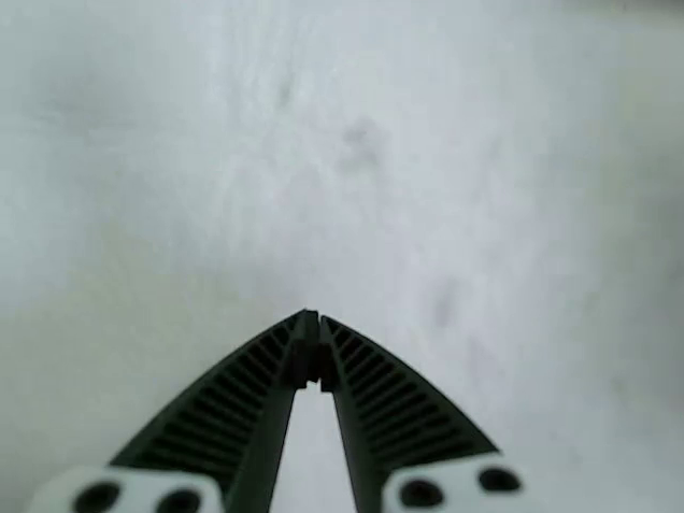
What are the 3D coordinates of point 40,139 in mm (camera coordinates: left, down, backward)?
(110, -43, -178)

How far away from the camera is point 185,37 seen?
0.179m

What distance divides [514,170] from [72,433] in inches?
6.70

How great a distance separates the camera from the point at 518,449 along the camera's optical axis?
0.148 meters

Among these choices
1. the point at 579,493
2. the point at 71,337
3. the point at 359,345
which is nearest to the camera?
the point at 359,345

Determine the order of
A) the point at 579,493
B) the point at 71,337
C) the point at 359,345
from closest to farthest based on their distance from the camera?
the point at 359,345
the point at 579,493
the point at 71,337

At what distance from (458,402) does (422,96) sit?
0.102 metres

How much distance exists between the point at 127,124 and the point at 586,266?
0.164 m

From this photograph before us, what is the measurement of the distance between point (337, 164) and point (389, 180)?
0.019 m

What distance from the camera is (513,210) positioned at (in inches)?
6.27

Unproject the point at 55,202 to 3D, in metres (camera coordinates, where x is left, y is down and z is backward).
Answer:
(0.102, -0.019, -0.174)

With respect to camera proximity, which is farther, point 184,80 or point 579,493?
point 184,80

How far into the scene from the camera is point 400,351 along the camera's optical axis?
0.156 meters

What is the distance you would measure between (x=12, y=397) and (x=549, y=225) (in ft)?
0.616

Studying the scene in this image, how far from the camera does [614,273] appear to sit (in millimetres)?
154

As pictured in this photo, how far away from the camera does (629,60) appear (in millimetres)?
163

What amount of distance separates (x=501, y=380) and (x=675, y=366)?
0.052 m

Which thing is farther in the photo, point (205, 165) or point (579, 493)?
point (205, 165)

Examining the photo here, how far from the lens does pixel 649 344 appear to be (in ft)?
0.491

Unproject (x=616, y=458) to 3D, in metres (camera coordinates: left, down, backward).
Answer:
(-0.082, 0.060, -0.146)

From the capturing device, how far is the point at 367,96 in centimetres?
16.9

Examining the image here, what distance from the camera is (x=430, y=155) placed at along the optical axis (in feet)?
0.539

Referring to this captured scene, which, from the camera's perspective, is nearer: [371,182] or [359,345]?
[359,345]
